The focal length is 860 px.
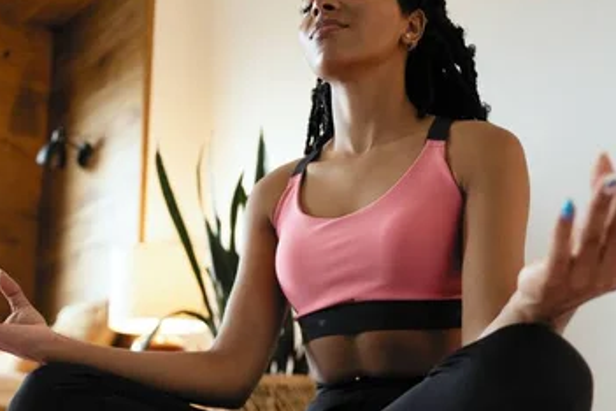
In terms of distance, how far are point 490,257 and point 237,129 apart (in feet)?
8.35

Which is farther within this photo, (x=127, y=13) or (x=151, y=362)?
(x=127, y=13)

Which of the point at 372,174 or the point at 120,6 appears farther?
the point at 120,6

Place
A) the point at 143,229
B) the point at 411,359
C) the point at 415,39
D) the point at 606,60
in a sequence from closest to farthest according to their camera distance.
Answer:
the point at 411,359 < the point at 415,39 < the point at 606,60 < the point at 143,229

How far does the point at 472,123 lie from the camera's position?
1087mm

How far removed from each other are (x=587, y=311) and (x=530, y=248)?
0.88ft

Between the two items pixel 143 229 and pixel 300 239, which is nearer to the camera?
pixel 300 239

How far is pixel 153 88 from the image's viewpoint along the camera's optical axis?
11.8 feet

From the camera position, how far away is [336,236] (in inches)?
41.0

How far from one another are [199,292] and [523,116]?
1187mm

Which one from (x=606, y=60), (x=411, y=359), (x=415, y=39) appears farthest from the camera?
(x=606, y=60)

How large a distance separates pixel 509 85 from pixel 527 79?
56 millimetres

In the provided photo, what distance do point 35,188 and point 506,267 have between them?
3.44 meters

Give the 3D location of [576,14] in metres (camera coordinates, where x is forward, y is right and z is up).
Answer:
(2.35, 0.71, 0.50)

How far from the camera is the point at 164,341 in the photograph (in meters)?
2.80

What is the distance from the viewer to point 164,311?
2.73 metres

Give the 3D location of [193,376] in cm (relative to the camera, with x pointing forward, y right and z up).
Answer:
(102, -14, -21)

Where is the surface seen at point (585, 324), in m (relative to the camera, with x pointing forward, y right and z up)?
(2.18, 0.69, -0.30)

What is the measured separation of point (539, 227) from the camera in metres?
2.37

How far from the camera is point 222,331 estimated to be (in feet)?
3.68

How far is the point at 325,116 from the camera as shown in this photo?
1367mm

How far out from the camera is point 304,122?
10.1 ft

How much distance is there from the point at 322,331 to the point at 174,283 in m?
1.82
